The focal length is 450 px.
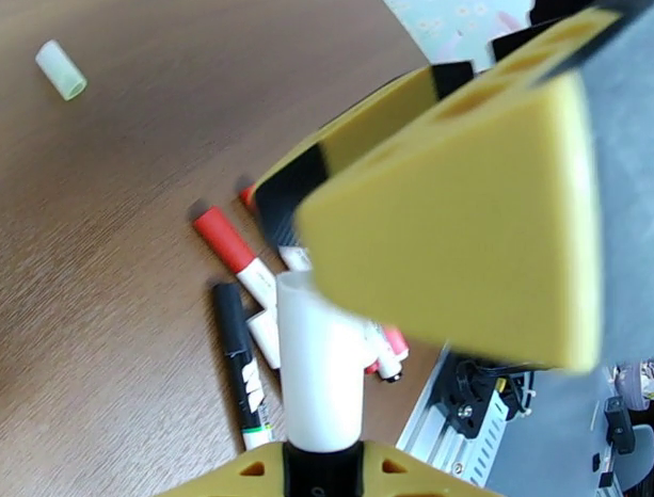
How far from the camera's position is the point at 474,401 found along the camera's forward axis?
0.351 m

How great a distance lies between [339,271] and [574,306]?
0.028 meters

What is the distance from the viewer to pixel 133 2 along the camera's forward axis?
0.833ft

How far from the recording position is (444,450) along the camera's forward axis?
329mm

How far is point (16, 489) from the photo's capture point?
0.140m

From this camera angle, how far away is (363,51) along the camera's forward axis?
41.8cm

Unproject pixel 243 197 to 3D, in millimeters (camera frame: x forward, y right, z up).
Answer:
(272, -51, 31)

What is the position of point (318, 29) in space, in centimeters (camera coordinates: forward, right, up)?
(38.2, -0.8, 20.2)

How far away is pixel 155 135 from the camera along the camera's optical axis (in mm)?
244

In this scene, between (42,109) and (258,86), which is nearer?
(42,109)

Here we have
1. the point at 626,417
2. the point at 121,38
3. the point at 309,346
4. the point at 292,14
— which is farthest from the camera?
the point at 626,417

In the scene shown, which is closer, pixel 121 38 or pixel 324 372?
pixel 324 372

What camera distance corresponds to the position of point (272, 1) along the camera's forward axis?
35.1 centimetres

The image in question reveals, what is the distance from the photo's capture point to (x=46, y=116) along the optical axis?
200 mm

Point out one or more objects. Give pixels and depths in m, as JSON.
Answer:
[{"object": "loose pale yellowish pen cap", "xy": [61, 70], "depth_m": 0.197}, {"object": "white-barrelled pen", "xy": [320, 368], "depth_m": 0.071}]

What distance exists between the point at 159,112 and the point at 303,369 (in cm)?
22.7

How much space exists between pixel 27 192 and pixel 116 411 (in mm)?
116

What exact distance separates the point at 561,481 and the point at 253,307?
1.573ft
